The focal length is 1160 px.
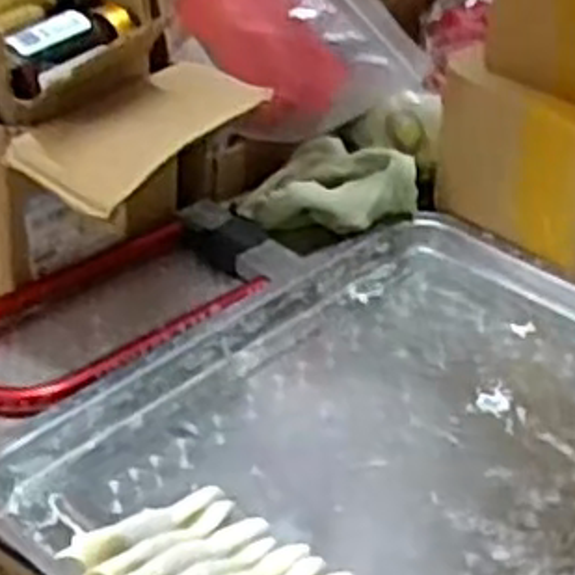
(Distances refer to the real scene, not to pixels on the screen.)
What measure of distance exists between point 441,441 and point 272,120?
0.960ft

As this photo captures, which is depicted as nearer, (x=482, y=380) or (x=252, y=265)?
(x=482, y=380)

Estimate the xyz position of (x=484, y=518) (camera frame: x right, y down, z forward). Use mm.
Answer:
(103, 120, 603)

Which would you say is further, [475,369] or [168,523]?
[475,369]

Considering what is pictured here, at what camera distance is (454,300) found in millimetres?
768

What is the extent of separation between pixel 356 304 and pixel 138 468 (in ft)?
0.68

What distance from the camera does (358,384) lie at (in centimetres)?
69.6

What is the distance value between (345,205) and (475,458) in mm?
222

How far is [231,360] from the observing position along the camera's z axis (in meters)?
0.71

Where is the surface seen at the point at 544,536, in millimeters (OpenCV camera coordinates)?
(132, 129, 595)

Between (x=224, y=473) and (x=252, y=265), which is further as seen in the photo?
(x=252, y=265)

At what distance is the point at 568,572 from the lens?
22.65 inches

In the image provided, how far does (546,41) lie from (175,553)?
378 millimetres

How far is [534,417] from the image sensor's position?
671mm

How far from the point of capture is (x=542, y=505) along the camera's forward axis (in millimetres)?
610

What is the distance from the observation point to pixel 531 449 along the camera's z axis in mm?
649

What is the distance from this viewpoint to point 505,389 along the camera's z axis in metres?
0.69

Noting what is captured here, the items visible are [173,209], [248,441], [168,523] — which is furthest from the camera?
[173,209]

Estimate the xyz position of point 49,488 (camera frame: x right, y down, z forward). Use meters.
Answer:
(-0.123, 0.105, 0.620)

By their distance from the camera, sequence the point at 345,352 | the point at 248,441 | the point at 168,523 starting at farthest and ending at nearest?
the point at 345,352, the point at 248,441, the point at 168,523

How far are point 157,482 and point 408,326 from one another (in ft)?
0.67

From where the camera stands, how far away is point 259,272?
769mm

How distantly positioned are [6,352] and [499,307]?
0.31 metres
